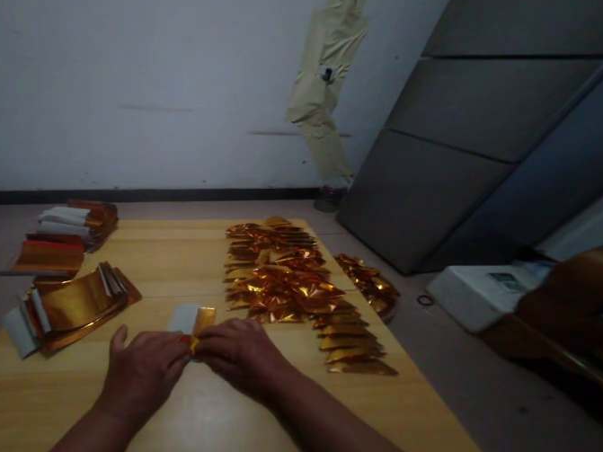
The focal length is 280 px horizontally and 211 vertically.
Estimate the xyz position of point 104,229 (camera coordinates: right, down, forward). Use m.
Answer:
(-0.423, 0.013, 0.534)

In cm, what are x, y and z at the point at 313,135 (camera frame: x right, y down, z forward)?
(6.7, -70.6, 170.2)

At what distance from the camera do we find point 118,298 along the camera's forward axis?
403mm

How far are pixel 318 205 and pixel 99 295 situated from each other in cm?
165.5

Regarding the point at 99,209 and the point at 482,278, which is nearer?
the point at 99,209

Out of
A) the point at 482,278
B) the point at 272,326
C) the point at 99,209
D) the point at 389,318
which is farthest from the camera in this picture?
the point at 482,278

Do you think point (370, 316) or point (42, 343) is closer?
point (42, 343)

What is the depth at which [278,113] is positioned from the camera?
59.35 inches

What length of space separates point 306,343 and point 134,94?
4.954 feet

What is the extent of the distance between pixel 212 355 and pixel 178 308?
4.77 inches

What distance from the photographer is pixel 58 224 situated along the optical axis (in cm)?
45.2

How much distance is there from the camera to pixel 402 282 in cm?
154.9

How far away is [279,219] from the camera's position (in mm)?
766

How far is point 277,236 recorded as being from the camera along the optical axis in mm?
673

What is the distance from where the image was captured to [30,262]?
449 mm

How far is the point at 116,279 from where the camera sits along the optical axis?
0.416 meters

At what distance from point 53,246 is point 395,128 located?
138.2 cm

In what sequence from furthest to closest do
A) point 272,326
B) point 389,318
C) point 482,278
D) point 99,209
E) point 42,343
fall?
point 482,278 > point 389,318 > point 99,209 > point 272,326 > point 42,343

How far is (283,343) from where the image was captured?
1.501ft

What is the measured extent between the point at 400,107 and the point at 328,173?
29.10 inches

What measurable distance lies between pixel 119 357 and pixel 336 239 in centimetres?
143.4

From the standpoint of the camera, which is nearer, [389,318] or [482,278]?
[389,318]

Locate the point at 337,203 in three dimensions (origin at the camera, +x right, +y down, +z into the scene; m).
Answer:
(0.215, -0.197, 1.943)
